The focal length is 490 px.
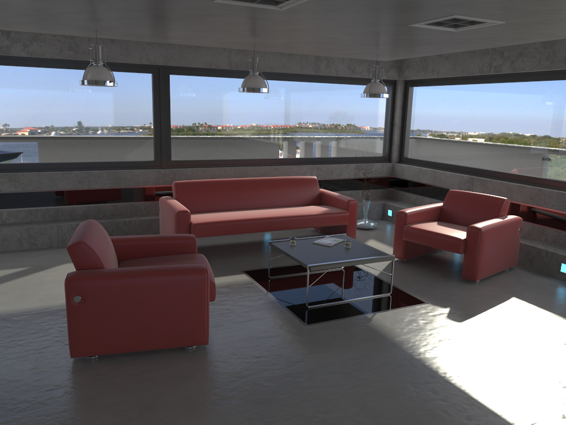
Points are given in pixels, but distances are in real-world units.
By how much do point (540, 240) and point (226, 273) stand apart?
4070 millimetres

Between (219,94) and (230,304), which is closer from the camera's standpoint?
(230,304)

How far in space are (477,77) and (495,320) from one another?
420 cm

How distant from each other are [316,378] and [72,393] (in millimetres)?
1663

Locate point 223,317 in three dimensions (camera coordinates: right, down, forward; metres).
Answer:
(-0.55, 0.96, 4.49)

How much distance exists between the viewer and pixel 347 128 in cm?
870

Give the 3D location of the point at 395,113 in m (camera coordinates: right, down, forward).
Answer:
(2.05, -1.80, 8.95)

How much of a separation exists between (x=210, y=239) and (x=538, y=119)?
15.8 feet

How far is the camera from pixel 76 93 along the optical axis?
22.1 feet

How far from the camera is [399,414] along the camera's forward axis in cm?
312

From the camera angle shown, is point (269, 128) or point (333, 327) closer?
point (333, 327)

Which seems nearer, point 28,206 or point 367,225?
point 28,206

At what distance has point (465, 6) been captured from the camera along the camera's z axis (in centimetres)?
355

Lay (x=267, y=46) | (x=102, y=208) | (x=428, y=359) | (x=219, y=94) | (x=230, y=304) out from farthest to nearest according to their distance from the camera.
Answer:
1. (x=219, y=94)
2. (x=102, y=208)
3. (x=267, y=46)
4. (x=230, y=304)
5. (x=428, y=359)

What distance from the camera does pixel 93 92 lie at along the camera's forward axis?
6.83m

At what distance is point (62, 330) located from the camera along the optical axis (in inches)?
164

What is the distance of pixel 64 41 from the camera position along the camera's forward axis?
6.42 metres

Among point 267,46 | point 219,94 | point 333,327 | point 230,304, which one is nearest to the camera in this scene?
point 333,327

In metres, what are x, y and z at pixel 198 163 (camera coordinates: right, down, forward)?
(-1.31, -0.76, 7.61)

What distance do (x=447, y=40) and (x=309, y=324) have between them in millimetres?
3271

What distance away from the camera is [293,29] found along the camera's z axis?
15.5 ft

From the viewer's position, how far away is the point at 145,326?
370cm

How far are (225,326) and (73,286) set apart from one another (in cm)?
137
